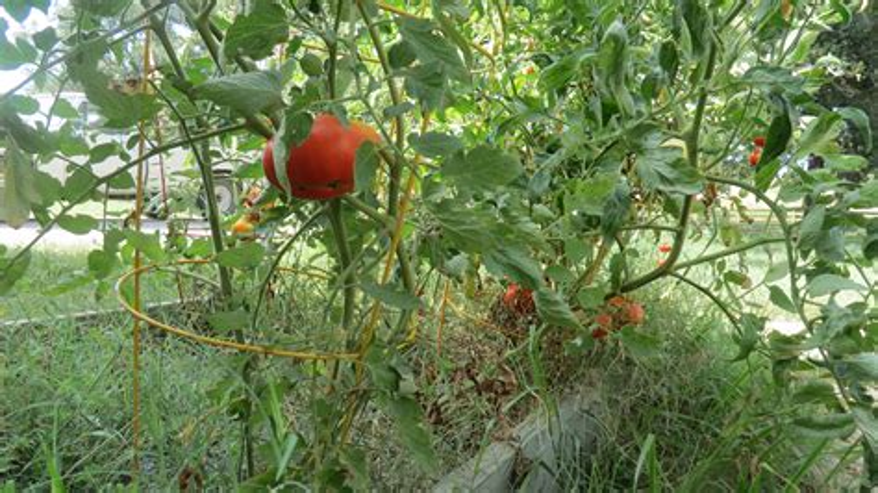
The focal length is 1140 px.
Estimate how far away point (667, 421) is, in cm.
175.6
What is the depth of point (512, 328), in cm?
189.0
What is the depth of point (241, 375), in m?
1.135
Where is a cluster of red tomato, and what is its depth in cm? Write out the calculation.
Location: (617, 316)
Edge pixels: (591, 332), (641, 304)
Size in the image = √((641 - 591)² + (332 - 304)²) = 57 px
Physical size ≈ 8.4 cm
Depth = focal length × physical size / size in the image = 1140 × 8.4 / 57 = 168.0 cm
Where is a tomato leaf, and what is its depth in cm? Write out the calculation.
Location: (615, 65)
Edge pixels: (612, 25), (627, 113)
Size in the image = √((627 - 612)² + (113 - 25)²) = 89 px
Physical size ≈ 8.5 cm
Depth = focal length × physical size / size in the image = 1140 × 8.5 / 89 = 108.9 cm
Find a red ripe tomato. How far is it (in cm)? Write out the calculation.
Location: (321, 160)
Edge pixels: (275, 186), (371, 128)
Size in the image = √((371 - 275)² + (186 - 128)²) = 112 px
Physical size ≈ 9.0 cm
Depth = focal length × physical size / size in the image = 1140 × 9.0 / 112 = 91.6 cm
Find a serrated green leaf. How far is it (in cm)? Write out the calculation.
Location: (243, 91)
Edge pixels: (193, 89), (280, 91)
Size in the image = √((280 - 193)² + (91 - 89)²) = 87 px
Physical size ≈ 6.3 cm
Depth = focal length × physical size / size in the image = 1140 × 6.3 / 87 = 82.6 cm
